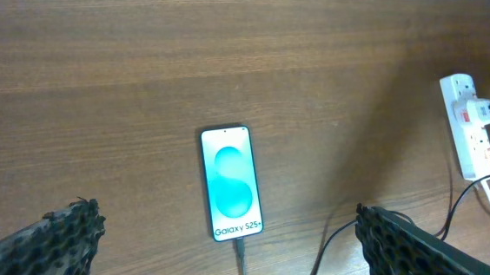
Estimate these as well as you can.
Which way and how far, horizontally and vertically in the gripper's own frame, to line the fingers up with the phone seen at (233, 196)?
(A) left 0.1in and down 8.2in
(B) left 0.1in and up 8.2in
(A)
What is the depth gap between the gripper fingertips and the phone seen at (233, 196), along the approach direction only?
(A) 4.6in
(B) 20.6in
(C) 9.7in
(C)
